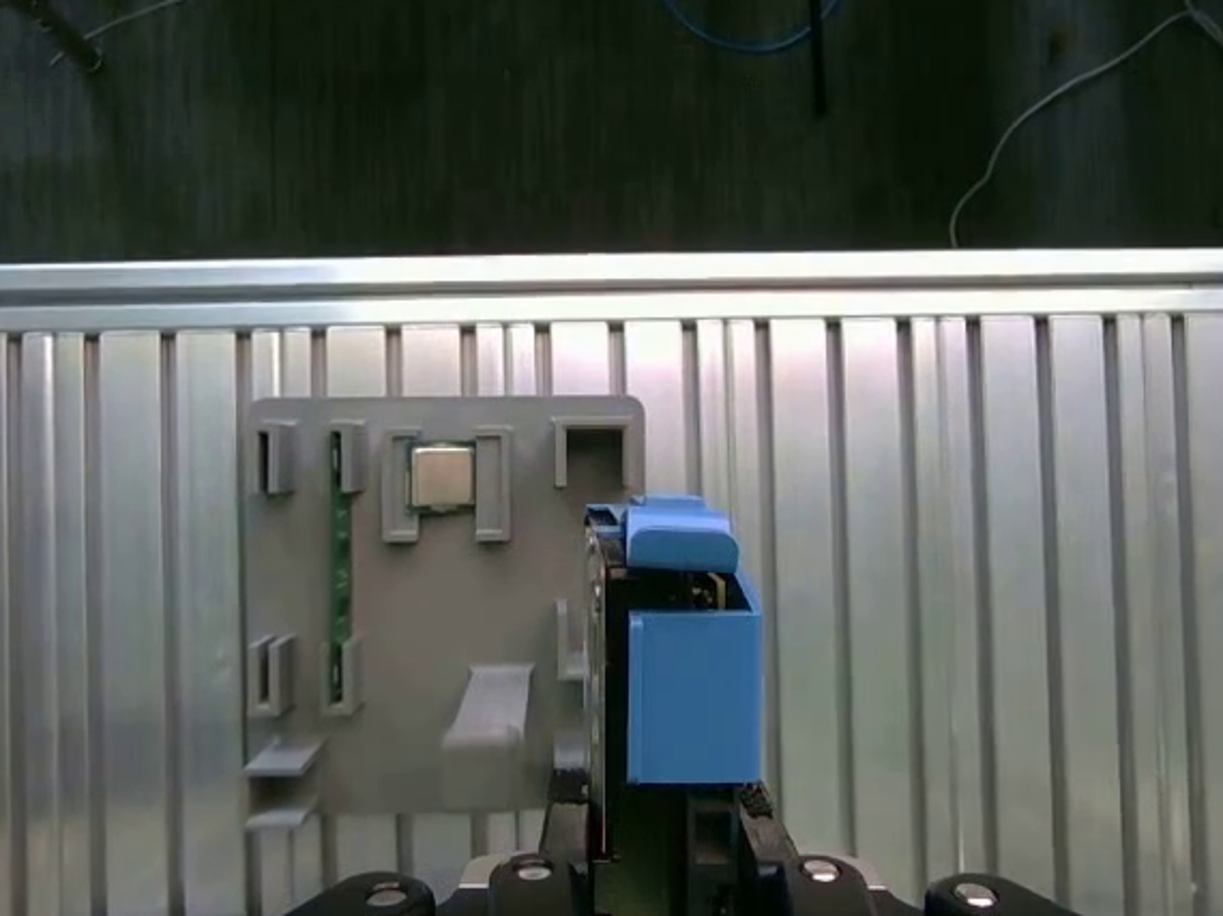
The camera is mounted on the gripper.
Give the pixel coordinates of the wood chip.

I can't find the wood chip in this picture.

I'm wondering whether the small chip is less wide than 0.56 inches. Return a boolean.

false

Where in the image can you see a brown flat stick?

I don't see any brown flat stick in this image.

